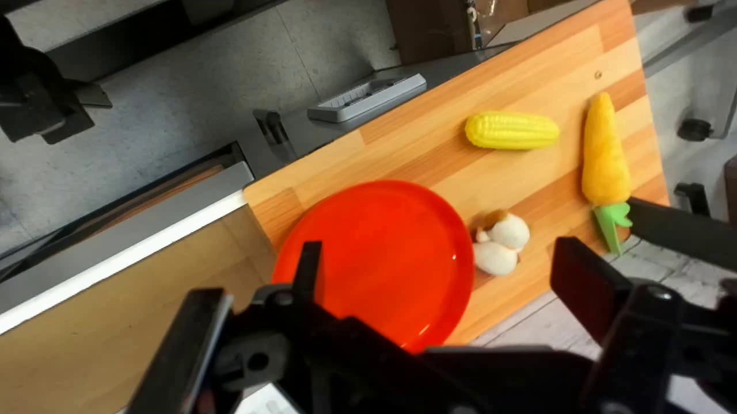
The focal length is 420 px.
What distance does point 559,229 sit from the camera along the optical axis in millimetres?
428

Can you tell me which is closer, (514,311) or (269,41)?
(514,311)

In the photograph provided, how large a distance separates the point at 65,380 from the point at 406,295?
0.33m

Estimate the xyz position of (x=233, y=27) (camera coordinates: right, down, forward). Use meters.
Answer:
(-0.258, -0.346, 0.814)

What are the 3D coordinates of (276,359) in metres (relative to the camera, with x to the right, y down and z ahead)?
(-0.023, 0.038, 0.105)

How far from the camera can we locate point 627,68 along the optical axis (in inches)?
16.07

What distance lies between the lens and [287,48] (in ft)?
2.79

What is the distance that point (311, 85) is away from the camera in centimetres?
88.2

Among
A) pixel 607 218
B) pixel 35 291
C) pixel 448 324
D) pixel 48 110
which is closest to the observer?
pixel 48 110

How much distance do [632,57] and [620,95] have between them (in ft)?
0.12

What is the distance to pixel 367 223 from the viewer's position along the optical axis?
0.36 metres

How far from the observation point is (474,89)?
36.3 cm

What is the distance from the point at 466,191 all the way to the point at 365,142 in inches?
4.21

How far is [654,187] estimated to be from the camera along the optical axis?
17.86 inches

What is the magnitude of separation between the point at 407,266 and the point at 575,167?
196mm

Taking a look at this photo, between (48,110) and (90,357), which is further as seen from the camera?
(90,357)

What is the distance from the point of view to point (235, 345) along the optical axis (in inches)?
3.95

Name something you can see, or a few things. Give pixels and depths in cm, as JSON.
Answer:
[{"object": "yellow-orange carrot plushie", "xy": [604, 155], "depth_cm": 39.6}, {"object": "doll", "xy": [500, 244], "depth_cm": 37.7}, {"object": "round orange plate", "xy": [380, 248], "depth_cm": 36.9}]
